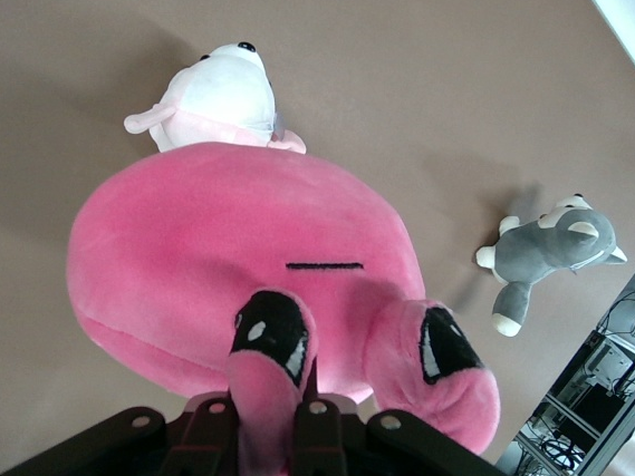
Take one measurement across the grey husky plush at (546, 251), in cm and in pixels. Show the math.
Physical size ≈ 19.4 cm
Edges: (500, 282), (602, 215)
Apparent size = √((602 - 500)² + (282 - 215)²) = 122 px
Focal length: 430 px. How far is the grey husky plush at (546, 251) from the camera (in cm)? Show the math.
Distance = focal length × physical size / apparent size = 430 × 19.4 / 122 = 68.4 cm
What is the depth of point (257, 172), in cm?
20.4
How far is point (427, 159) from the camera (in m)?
0.674
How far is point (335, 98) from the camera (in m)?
0.575
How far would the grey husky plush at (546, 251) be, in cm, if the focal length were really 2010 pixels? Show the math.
Distance = focal length × physical size / apparent size = 2010 × 19.4 / 122 = 319.6 cm
